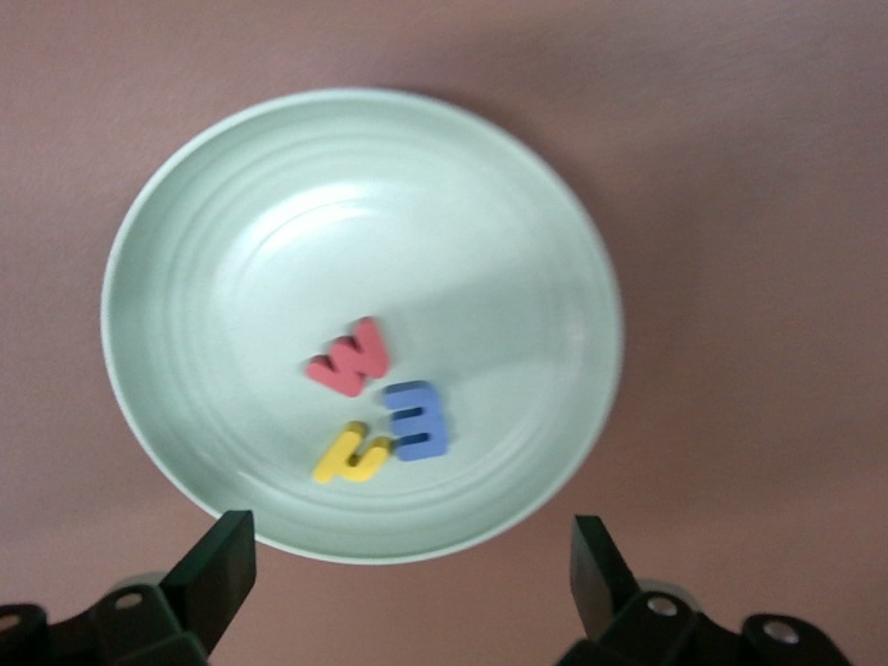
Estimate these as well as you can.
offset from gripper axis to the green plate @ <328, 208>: 3.7 cm to the left, 10.9 cm up.
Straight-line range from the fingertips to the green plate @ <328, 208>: 12.7 cm.
